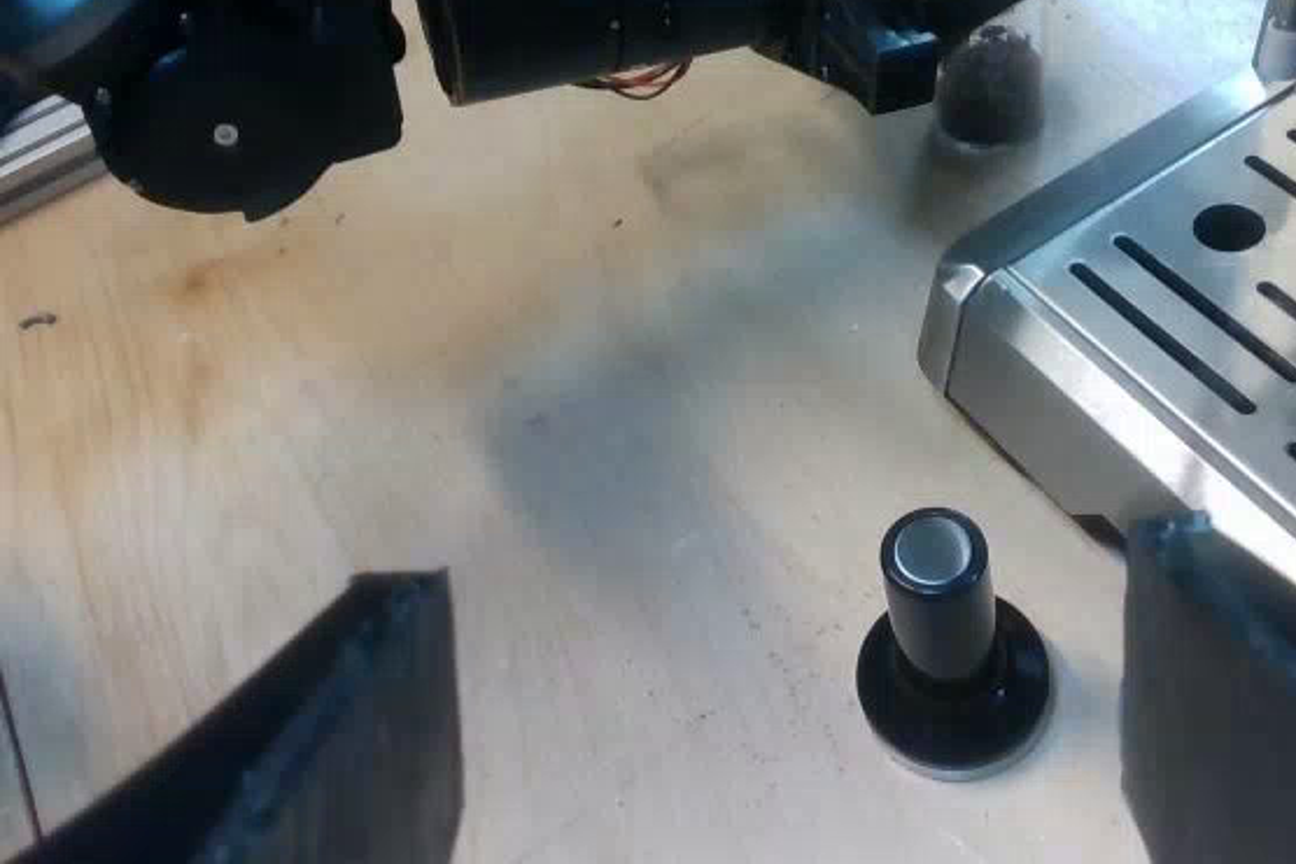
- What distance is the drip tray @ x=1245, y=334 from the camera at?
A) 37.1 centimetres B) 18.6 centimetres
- A)
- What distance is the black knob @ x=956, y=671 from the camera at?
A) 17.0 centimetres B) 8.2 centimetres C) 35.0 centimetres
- C)
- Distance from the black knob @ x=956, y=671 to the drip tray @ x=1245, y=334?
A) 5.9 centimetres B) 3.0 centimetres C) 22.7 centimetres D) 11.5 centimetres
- D)
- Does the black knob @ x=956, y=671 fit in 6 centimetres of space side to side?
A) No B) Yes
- B)
